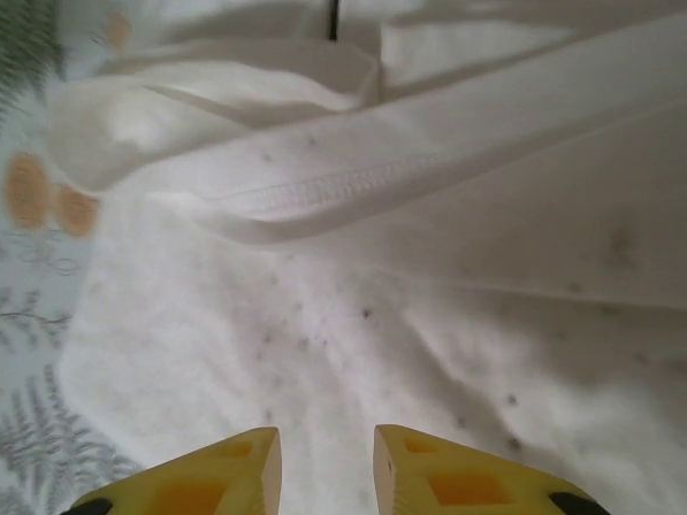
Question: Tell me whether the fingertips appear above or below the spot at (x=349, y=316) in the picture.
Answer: below

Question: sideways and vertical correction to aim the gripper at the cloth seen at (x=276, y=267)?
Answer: left 1.6 centimetres and up 1.1 centimetres

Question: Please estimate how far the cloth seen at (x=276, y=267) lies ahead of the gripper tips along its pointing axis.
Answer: 6.8 centimetres

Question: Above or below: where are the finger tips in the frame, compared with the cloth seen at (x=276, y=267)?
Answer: below

